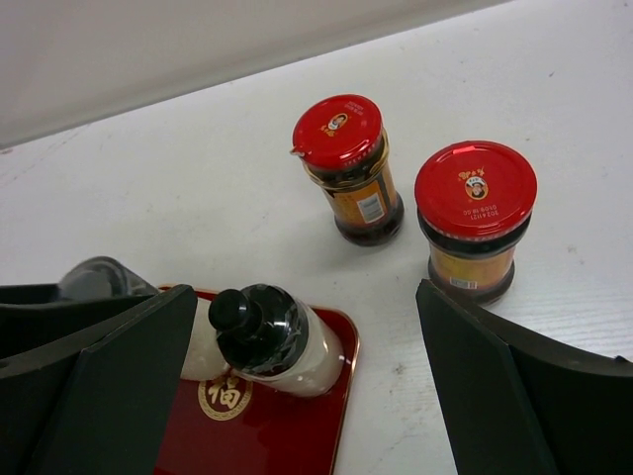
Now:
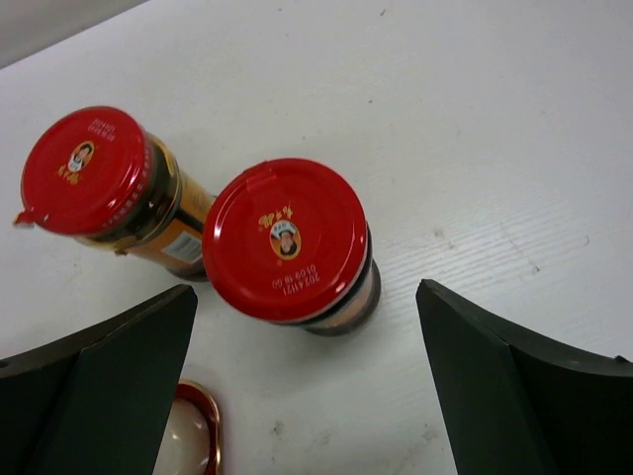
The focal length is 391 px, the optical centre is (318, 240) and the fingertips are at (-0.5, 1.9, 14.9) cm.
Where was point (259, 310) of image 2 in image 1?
[449, 226]
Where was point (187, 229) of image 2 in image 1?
[378, 192]
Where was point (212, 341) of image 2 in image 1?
[359, 293]
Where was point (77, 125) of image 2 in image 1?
[339, 102]
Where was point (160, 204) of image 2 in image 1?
[373, 166]
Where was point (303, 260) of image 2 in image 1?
[487, 201]
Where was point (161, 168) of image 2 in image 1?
[381, 145]
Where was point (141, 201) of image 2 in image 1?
[361, 162]
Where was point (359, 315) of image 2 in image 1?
[492, 288]
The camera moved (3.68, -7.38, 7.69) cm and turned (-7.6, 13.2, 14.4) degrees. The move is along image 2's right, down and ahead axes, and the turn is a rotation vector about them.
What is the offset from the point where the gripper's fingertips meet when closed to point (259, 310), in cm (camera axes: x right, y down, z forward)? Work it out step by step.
Match in image 1: (449, 226)
Lens distortion: small
Corrected for the turn = (449, 226) rotated by (7.6, -13.2, -14.4) degrees = (343, 155)
Shift in y = 155 − 310 = -155 px
Pixels from centre = 155 − 240 = -85 px
Depth = (focal length × move down − pixels from centre × move ahead) ÷ shift = (391 × (-7.38) − (-85) × 7.69) ÷ (-155) = (-2885.58 − (-653.65)) ÷ (-155) = -2231.93 ÷ (-155) = 14.4 cm
Right of the camera = (x − centre x) × depth ÷ focal length = (259 − 318) × 14.4 ÷ 391 = -2.2 cm
Down from the camera = (y − centre y) × depth ÷ focal length = (310 − 240) × 14.4 ÷ 391 = 2.6 cm
From the fingertips = (right, down, depth) − fingertips = (-2.2, 2.6, 14.4) − (-0.5, 1.9, 14.9) = (-1.7, 0.7, -0.5) cm
Between the fingers? yes
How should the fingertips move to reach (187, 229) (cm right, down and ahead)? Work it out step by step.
Match in image 1: (378, 192)
Lens distortion: small
Corrected for the turn = (378, 192) rotated by (7.6, -13.2, -14.4) degrees = (268, 136)
Shift in y = 136 − 229 = -93 px
Pixels from centre = 136 − 240 = -104 px
Depth = (focal length × move down − pixels from centre × move ahead) ÷ shift = (391 × (-7.38) − (-104) × 7.69) ÷ (-93) = (-2885.58 − (-799.76)) ÷ (-93) = -2085.82 ÷ (-93) = 22.4 cm
Right of the camera = (x − centre x) × depth ÷ focal length = (187 − 318) × 22.4 ÷ 391 = -7.5 cm
Down from the camera = (y − centre y) × depth ÷ focal length = (229 − 240) × 22.4 ÷ 391 = -0.6 cm
From the fingertips = (right, down, depth) − fingertips = (-7.5, -0.6, 22.4) − (-0.5, 1.9, 14.9) = (-7.0, -2.5, 7.5) cm
Between the fingers? no
